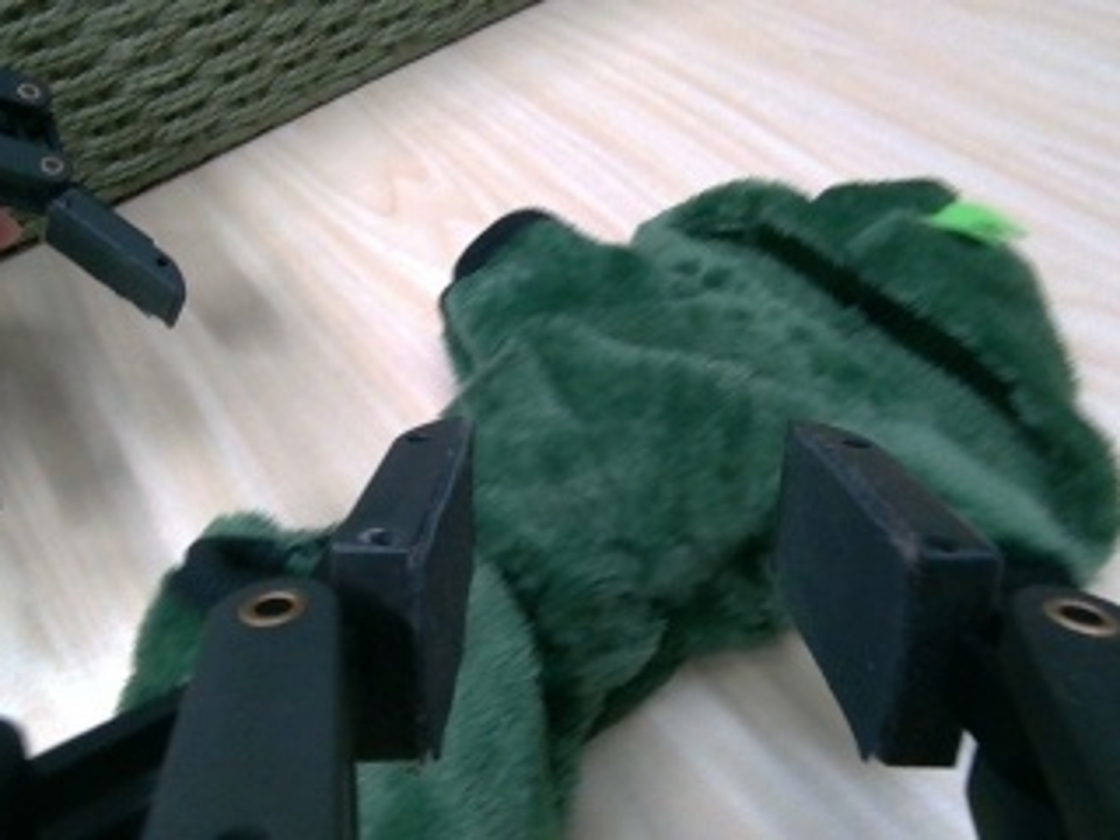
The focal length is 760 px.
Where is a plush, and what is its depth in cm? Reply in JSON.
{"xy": [838, 306], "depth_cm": 19.6}
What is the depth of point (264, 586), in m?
0.070
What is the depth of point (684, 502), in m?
0.156
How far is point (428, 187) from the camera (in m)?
0.293
